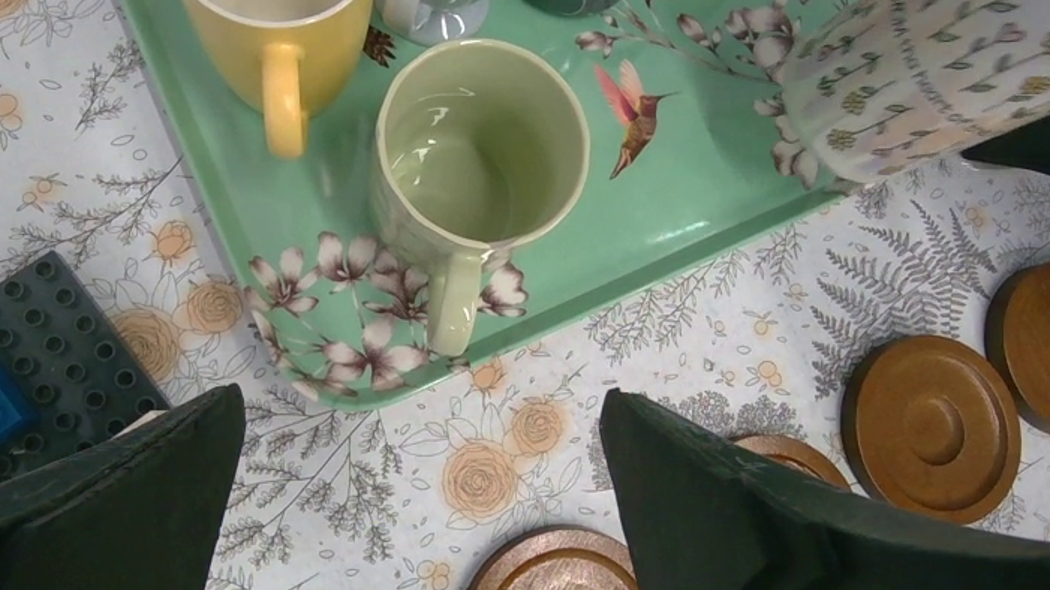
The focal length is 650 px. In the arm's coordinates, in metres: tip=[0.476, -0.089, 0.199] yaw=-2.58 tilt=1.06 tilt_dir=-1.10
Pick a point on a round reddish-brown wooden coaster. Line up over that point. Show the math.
Round reddish-brown wooden coaster: pixel (1025, 309)
Spot straight below the gripper: (369, 429)
Gap right in the image ≈ 0.395 m
Gap up in the image ≈ 0.073 m
Image right, in the arm's axes = (cos(yaw), sin(yaw)) = (cos(-2.58), sin(-2.58)) = (-0.846, -0.533)
Image up, in the arm's axes = (-sin(yaw), cos(yaw)) = (0.533, -0.846)
Move = gap right × image right + gap up × image up = 0.395 × (-0.846, -0.533) + 0.073 × (0.533, -0.846) = (-0.295, -0.272) m
Goal = tip + move = (0.476, -0.089) + (-0.295, -0.272) = (0.181, -0.361) m
Length of the move = √((-0.295)² + (-0.272)²) = 0.401 m
Lined up before the move (within 0.02 m)? 0.401 ≥ 0.02, so no
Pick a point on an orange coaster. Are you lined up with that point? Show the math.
Orange coaster: pixel (929, 406)
Spot straight below the gripper: (369, 429)
Gap right in the image ≈ 0.326 m
Gap up in the image ≈ 0.013 m
Image right, in the arm's axes = (cos(yaw), sin(yaw)) = (cos(-2.58), sin(-2.58)) = (-0.846, -0.533)
Image up, in the arm's axes = (-sin(yaw), cos(yaw)) = (0.533, -0.846)
Move = gap right × image right + gap up × image up = 0.326 × (-0.846, -0.533) + 0.013 × (0.533, -0.846) = (-0.269, -0.185) m
Goal = tip + move = (0.476, -0.089) + (-0.269, -0.185) = (0.207, -0.274) m
Length of the move = √((-0.269)² + (-0.185)²) = 0.326 m
Lined up (within 0.02 m)? 0.326 ≥ 0.02, so no
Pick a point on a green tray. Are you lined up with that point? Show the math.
Green tray: pixel (725, 178)
Spot straight below the gripper: (369, 429)
Gap right in the image ≈ 0.203 m
Gap up in the image ≈ 0.144 m
Image right, in the arm's axes = (cos(yaw), sin(yaw)) = (cos(-2.58), sin(-2.58)) = (-0.846, -0.533)
Image up, in the arm's axes = (-sin(yaw), cos(yaw)) = (0.533, -0.846)
Move = gap right × image right + gap up × image up = 0.203 × (-0.846, -0.533) + 0.144 × (0.533, -0.846) = (-0.095, -0.230) m
Goal = tip + move = (0.476, -0.089) + (-0.095, -0.230) = (0.381, -0.319) m
Length of the move = √((-0.095)² + (-0.230)²) = 0.249 m
Lined up (within 0.02 m)? 0.249 ≥ 0.02, so no
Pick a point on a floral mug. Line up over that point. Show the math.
Floral mug: pixel (924, 74)
Spot straight below the gripper: (369, 429)
Gap right in the image ≈ 0.226 m
Gap up in the image ≈ 0.147 m
Image right, in the arm's axes = (cos(yaw), sin(yaw)) = (cos(-2.58), sin(-2.58)) = (-0.846, -0.533)
Image up, in the arm's axes = (-sin(yaw), cos(yaw)) = (0.533, -0.846)
Move = gap right × image right + gap up × image up = 0.226 × (-0.846, -0.533) + 0.147 × (0.533, -0.846) = (-0.113, -0.245) m
Goal = tip + move = (0.476, -0.089) + (-0.113, -0.245) = (0.363, -0.334) m
Length of the move = √((-0.113)² + (-0.245)²) = 0.270 m
Lined up before the move (within 0.02 m)? 0.270 ≥ 0.02, so no
